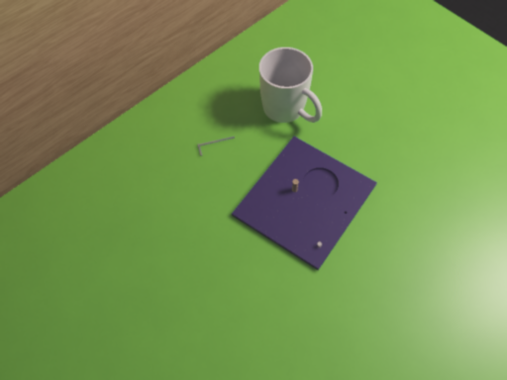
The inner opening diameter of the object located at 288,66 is 7.7 cm.
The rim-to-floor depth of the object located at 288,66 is 8.8 cm.
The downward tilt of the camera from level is 61 deg.
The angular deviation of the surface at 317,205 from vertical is 90 deg.
